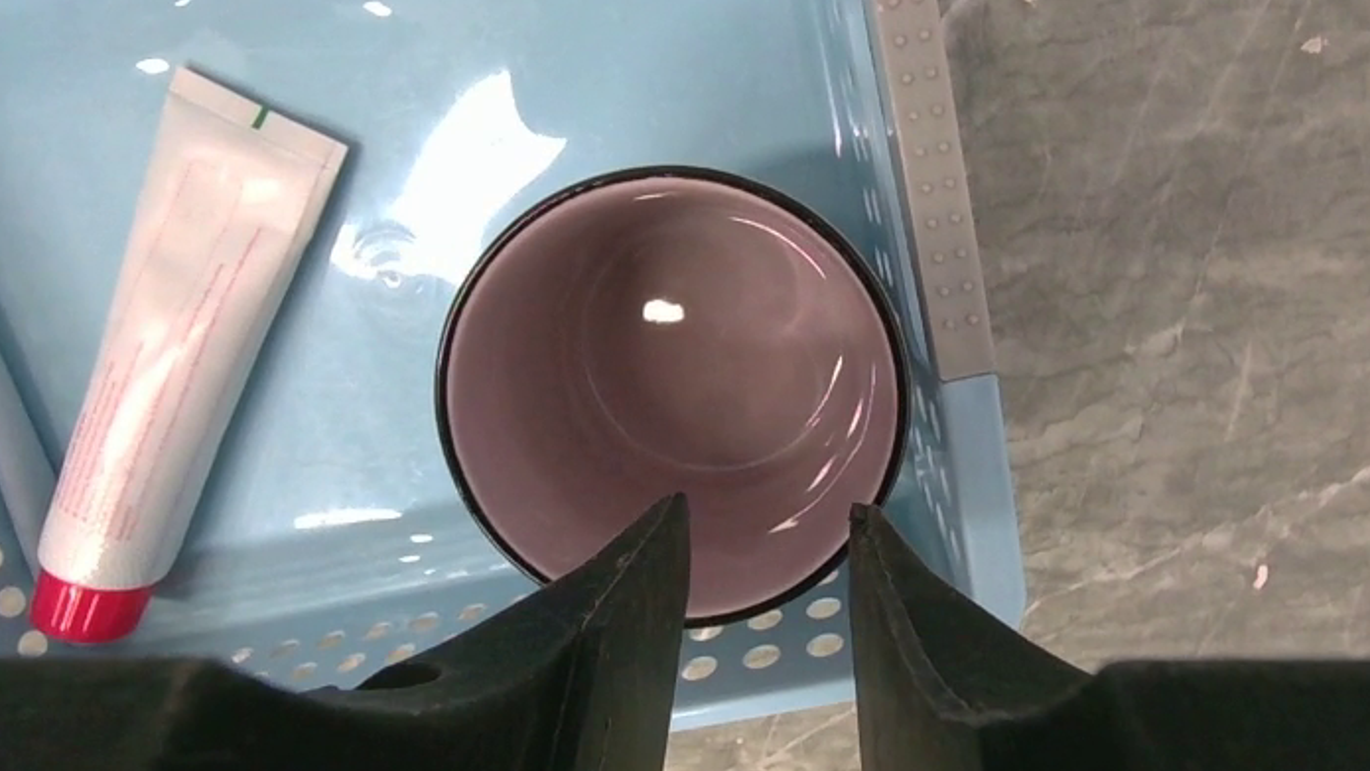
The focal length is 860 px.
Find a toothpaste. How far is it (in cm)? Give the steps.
Location: (239, 178)
Endpoints: (51, 636), (263, 106)
Size in the image = √((263 - 51)² + (636 - 106)²) = 571 px
True size ≈ 16.0 cm
Distance = focal length · true size / size in the image = 860 · 16.0 / 571 = 24.1 cm
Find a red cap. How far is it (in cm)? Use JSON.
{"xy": [83, 616], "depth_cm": 24.0}
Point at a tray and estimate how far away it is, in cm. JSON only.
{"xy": [513, 68], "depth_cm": 22.7}
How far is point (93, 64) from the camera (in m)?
0.229
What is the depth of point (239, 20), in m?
0.225
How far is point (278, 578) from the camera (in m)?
0.269
